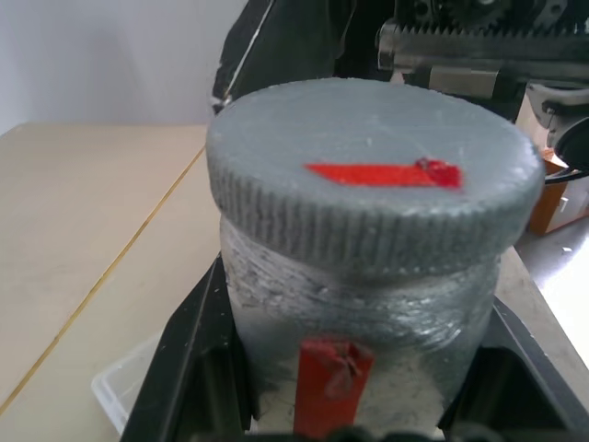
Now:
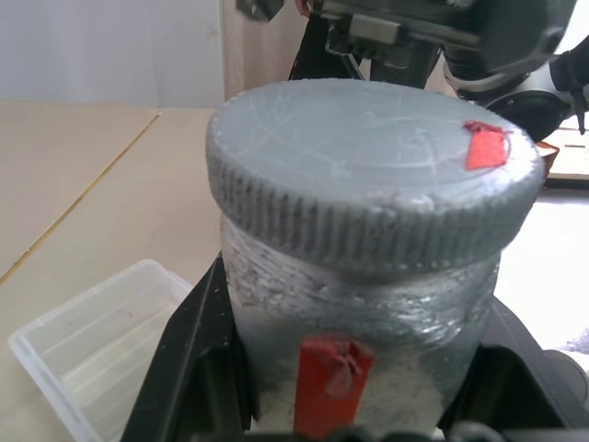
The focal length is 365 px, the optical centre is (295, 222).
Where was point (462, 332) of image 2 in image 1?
on the gripper
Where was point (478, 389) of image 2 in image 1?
on the gripper
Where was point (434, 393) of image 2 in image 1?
on the gripper
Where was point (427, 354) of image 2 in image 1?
on the gripper
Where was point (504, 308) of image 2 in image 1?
on the gripper
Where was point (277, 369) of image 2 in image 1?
on the gripper
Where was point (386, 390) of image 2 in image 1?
on the gripper
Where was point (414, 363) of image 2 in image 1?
on the gripper
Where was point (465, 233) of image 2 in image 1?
on the gripper
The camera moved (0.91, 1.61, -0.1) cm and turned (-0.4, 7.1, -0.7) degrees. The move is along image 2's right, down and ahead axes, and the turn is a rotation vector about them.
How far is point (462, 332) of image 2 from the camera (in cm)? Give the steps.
Match in image 1: it moves with the camera, so can't triangulate
Estimated depth ≈ 5.7 cm
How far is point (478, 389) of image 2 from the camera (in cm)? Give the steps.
Match in image 1: it moves with the camera, so can't triangulate
Estimated depth ≈ 6.3 cm
